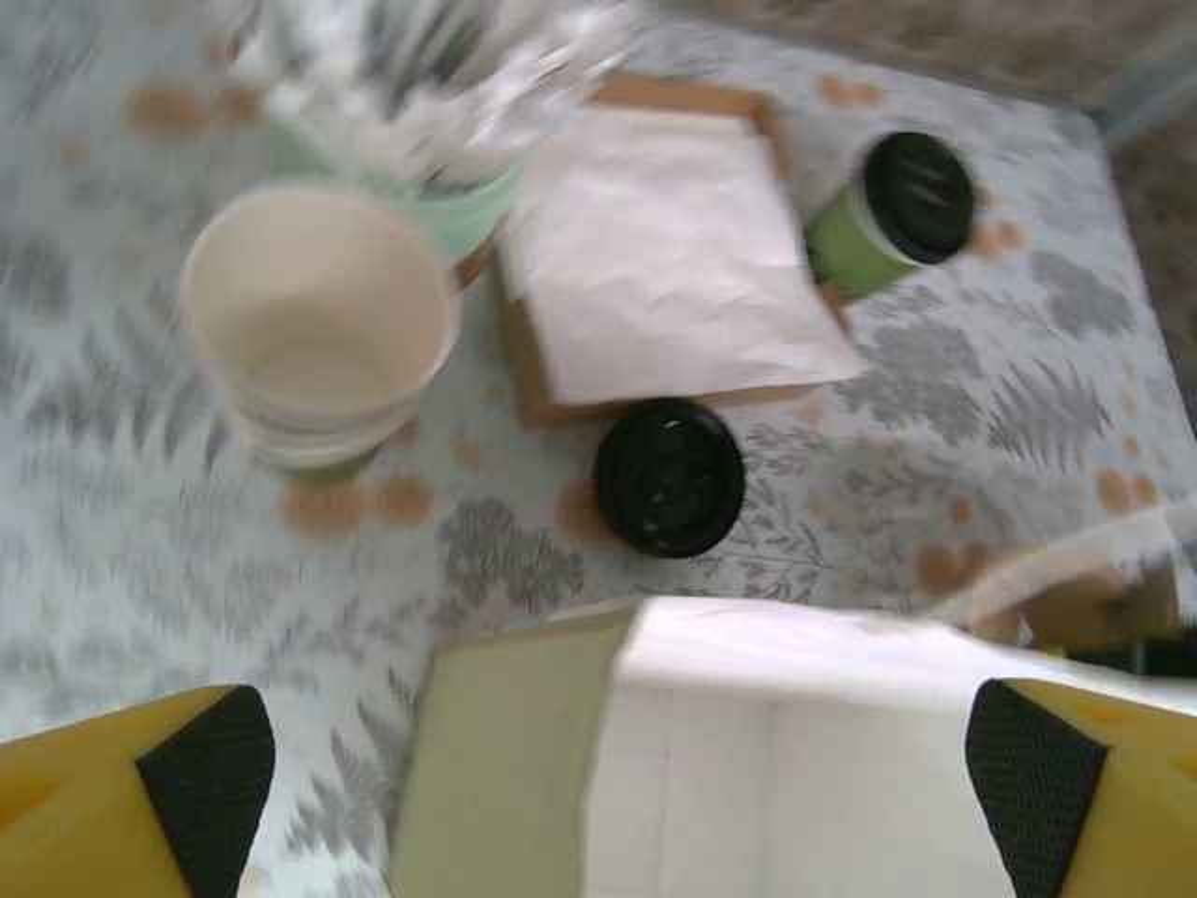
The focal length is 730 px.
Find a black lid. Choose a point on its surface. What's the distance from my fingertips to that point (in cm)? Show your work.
Where the fingertips would meet: at (618, 716), depth ≈ 9.4 cm
Black lid: at (670, 477), depth ≈ 42.1 cm
Forward = object depth − fingertip depth = 42.1 − 9.4 = 32.7 cm
Right of the fingertips ≈ 3.6 cm
Down from the fingertips ≈ -1.8 cm
Distance = √(forward² + right² + down²) = √(32.7² + 3.6² + (-1.8)²) = 32.9 cm
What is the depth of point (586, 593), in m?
0.414
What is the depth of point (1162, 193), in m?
0.757
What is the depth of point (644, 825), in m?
0.390
